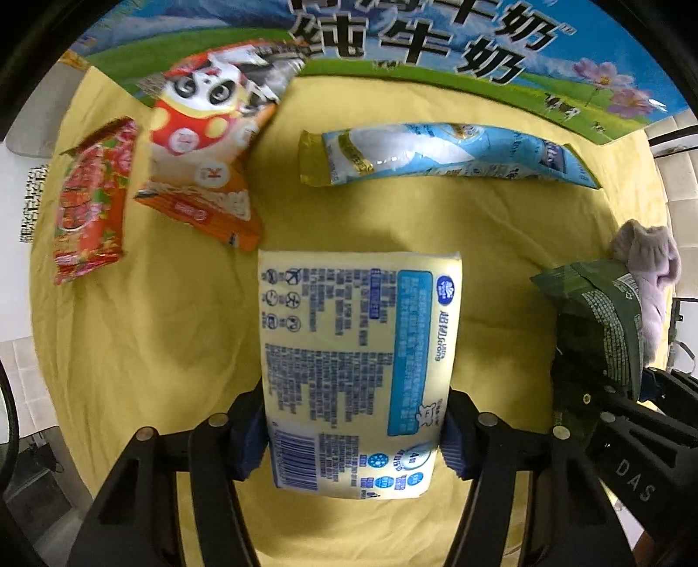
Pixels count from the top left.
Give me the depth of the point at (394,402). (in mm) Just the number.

77

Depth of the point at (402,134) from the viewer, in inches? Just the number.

3.9

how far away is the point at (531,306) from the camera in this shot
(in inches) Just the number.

4.5

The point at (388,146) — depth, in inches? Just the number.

3.9

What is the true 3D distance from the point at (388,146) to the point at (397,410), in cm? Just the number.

10.1

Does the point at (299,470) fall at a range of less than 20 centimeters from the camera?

Yep.

